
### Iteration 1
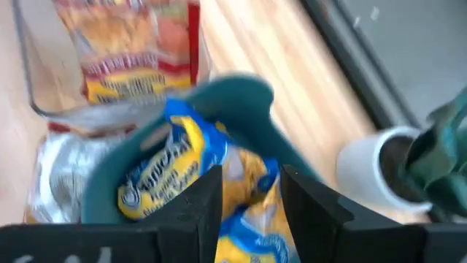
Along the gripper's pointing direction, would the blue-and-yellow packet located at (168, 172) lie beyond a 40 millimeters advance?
Yes
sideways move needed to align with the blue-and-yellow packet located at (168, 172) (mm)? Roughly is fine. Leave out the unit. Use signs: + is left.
+61

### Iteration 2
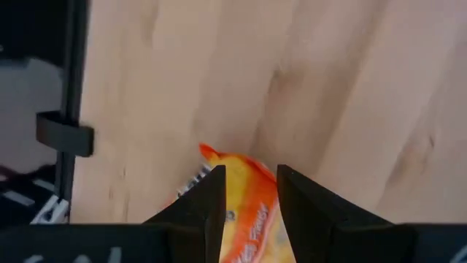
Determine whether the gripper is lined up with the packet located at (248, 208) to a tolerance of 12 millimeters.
No
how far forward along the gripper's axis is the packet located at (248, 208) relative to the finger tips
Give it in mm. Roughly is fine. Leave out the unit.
11
